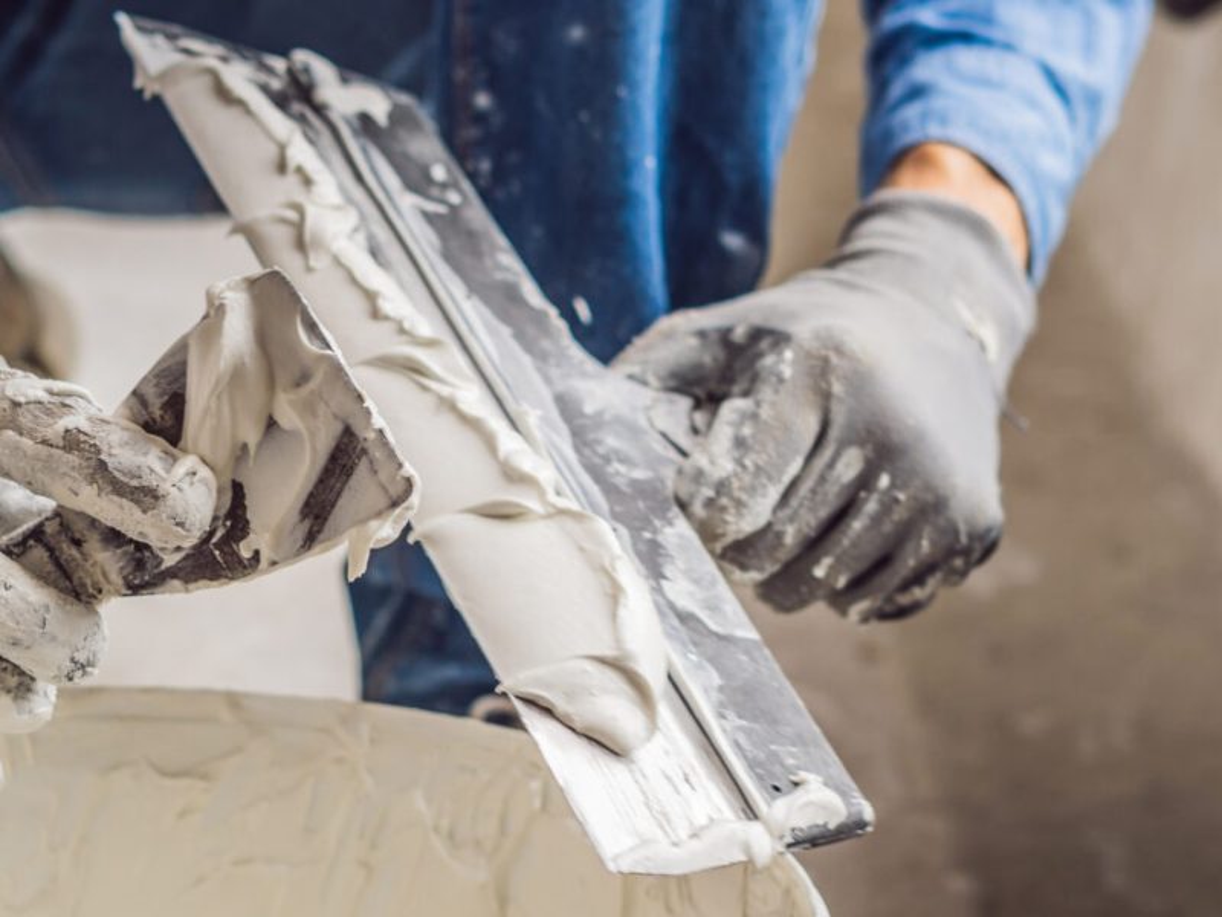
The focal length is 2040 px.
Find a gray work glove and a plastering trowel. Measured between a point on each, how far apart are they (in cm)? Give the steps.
Gray work glove: at (854, 411), depth ≈ 72.4 cm
Plastering trowel: at (553, 402), depth ≈ 68.8 cm
Gap across the image ≈ 10.6 cm
Depth gap = 72.4 - 68.8 = 3.6 cm
Distance = sqrt(gap across the image^2 + depth gap^2) = sqrt(10.6^2 + 3.6^2) = 11.2 cm
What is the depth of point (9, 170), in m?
0.916
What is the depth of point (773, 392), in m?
0.717
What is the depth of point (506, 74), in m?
0.808
